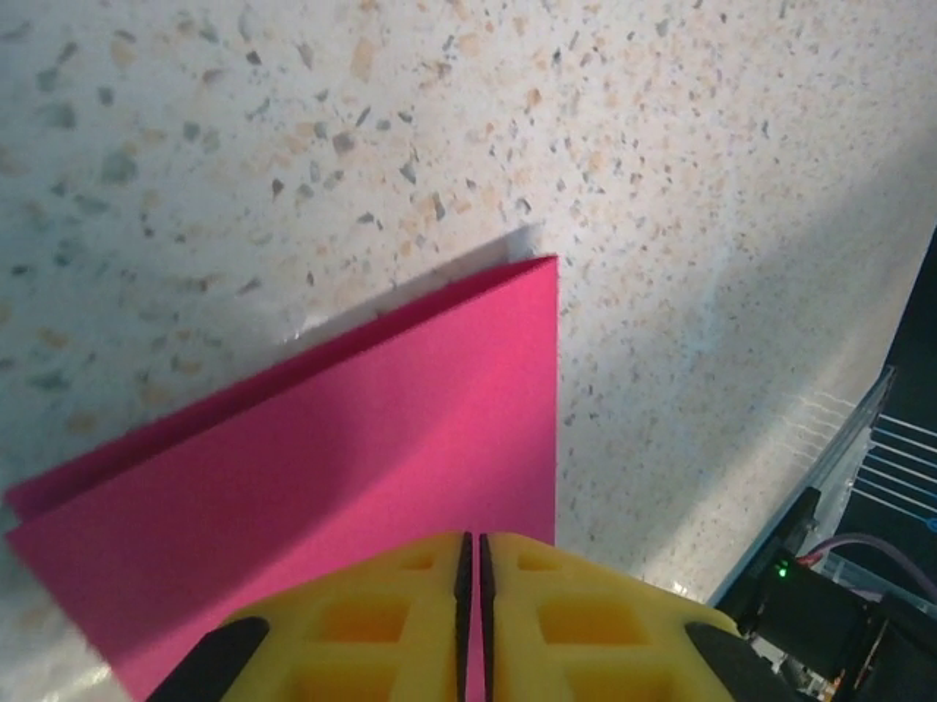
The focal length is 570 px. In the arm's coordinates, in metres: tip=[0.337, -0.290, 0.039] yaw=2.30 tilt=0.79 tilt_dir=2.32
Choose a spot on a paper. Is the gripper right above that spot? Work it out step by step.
Paper: at (407, 430)
Where the gripper would land: (395, 496)
Offset right in the image ≈ 0.004 m
Offset up in the image ≈ 0.013 m
Image right, in the arm's axes = (cos(yaw), sin(yaw)) = (cos(2.30), sin(2.30)) = (-0.666, 0.746)
Image up, in the arm's axes = (-sin(yaw), cos(yaw)) = (-0.746, -0.666)
Move = offset right · image right + offset up · image up = 0.004 · (-0.666, 0.746) + 0.013 · (-0.746, -0.666) = (-0.012, -0.006) m
Goal = tip + move = (0.337, -0.290) + (-0.012, -0.006) = (0.325, -0.296) m
Length of the move = √((-0.012)² + (-0.006)²) = 0.013 m
Lined up (within 0.02 m)? 0.013 < 0.02, so yes
